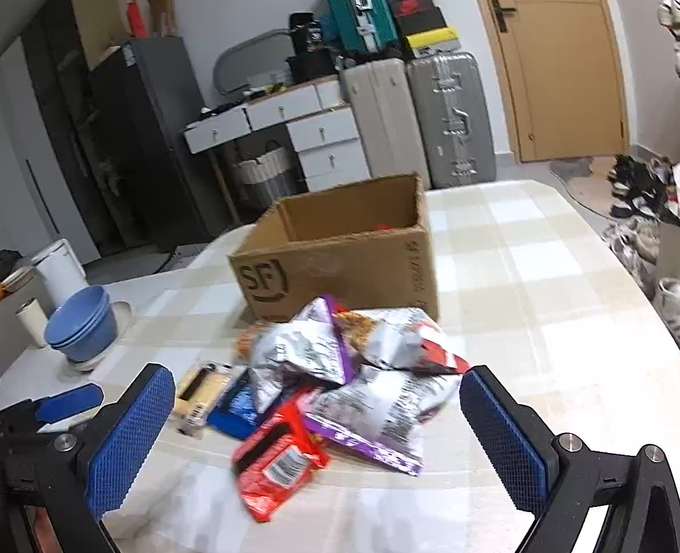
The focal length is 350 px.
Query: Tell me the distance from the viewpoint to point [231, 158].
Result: roughly 209.4 cm
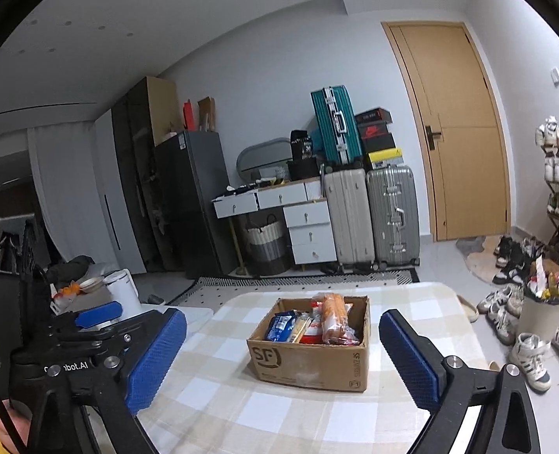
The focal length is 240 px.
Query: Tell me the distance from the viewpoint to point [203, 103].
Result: roughly 243.4 cm
